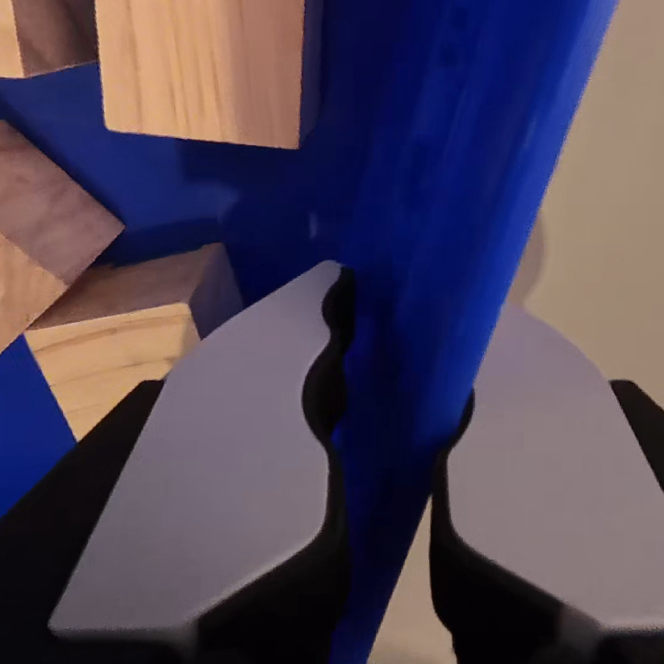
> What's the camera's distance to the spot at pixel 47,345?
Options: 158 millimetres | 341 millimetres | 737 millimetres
158 millimetres
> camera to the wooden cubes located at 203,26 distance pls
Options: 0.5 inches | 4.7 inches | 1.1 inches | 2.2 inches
4.7 inches
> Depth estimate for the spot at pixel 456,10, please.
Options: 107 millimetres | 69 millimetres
107 millimetres
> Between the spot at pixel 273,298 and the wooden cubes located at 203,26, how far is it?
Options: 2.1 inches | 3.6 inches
2.1 inches
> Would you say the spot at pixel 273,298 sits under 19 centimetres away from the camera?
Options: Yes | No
Yes
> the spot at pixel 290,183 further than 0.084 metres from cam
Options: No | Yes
Yes
